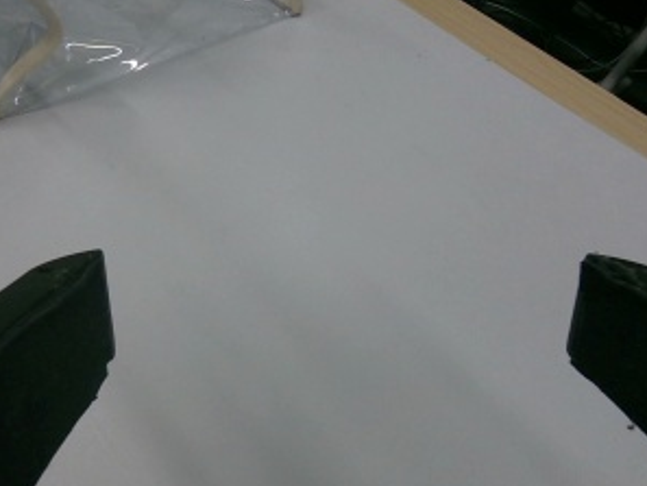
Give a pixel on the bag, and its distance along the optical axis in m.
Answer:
[101,33], 0.324 m

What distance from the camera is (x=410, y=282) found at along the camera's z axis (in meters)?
0.25

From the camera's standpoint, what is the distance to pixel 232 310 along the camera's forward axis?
0.741 ft

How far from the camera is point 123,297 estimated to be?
0.22 m

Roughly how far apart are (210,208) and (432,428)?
0.16 meters

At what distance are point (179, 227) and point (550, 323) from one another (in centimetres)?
20.0

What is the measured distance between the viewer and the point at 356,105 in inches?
12.85

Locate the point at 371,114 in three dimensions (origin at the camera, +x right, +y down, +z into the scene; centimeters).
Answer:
(3.2, -8.8, 32.4)

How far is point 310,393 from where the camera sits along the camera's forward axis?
0.690 ft

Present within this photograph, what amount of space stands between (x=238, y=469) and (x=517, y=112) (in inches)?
11.92

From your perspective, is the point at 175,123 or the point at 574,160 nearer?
the point at 175,123

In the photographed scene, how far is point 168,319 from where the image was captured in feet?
0.71

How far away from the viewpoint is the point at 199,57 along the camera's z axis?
1.076 ft

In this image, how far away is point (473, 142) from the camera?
32.5cm

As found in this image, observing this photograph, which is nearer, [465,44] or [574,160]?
[574,160]

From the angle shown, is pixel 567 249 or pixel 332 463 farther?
pixel 567 249

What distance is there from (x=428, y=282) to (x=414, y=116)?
0.13 meters

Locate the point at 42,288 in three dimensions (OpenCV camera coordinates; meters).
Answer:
(-0.042, 0.007, 0.069)
